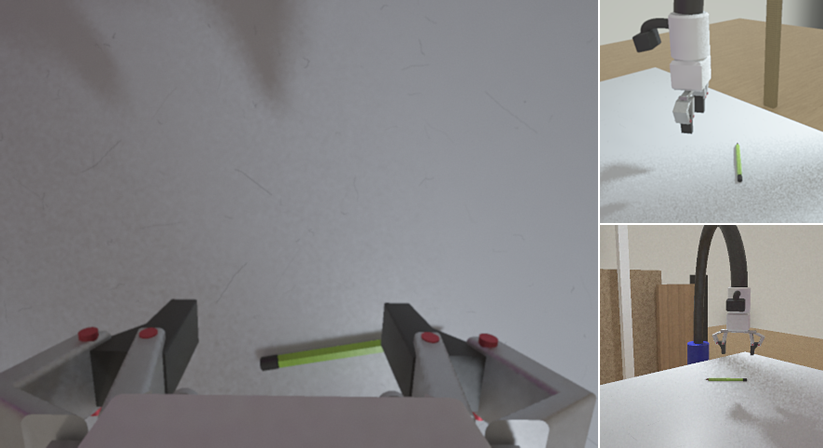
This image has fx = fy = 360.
(1) What's the camera depth reading for the point at (72, 307)? [millimetres]
Solution: 219 millimetres.
(2) From the camera's point of view, which is nearer: the point at (418, 12) or the point at (106, 310)?
Solution: The point at (418, 12).
(3) Compared to the point at (197, 73), how much farther from the lens is the point at (575, 314)? [millimetres]
Solution: 31 millimetres.
(4) Distance of the pencil seen at (319, 354) from camera < 140 millimetres? Reply YES or NO.
Solution: NO.
(5) What's the camera depth reading for the point at (125, 162)? [millimetres]
Solution: 202 millimetres.
(6) Any idea how far the pencil seen at (319, 354) is from the point at (575, 314)? [millimetres]
Solution: 160 millimetres.
(7) Report the depth value at the point at (588, 79). [millimetres]
Solution: 196 millimetres.
(8) How long would a straight line from the point at (72, 307) to the point at (197, 73) be? [millimetres]
Solution: 157 millimetres.
